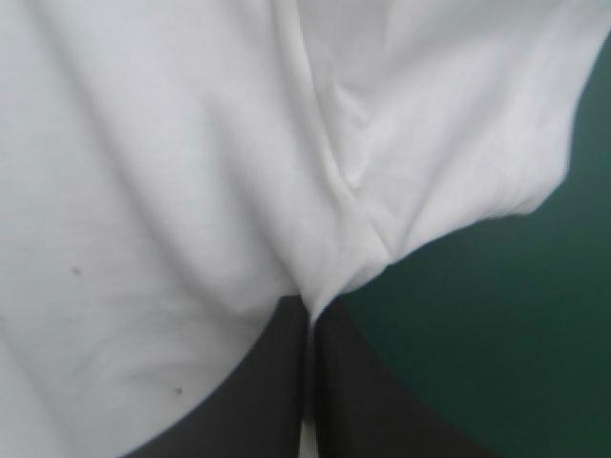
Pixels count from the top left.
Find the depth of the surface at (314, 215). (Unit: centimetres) Approx. 13.0 centimetres
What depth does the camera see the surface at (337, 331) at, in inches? Approx. 3.9 inches
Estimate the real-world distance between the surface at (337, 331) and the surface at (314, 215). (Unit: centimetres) Approx. 4.0 centimetres
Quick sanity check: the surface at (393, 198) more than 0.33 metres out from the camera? No
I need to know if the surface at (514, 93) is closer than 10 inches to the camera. Yes
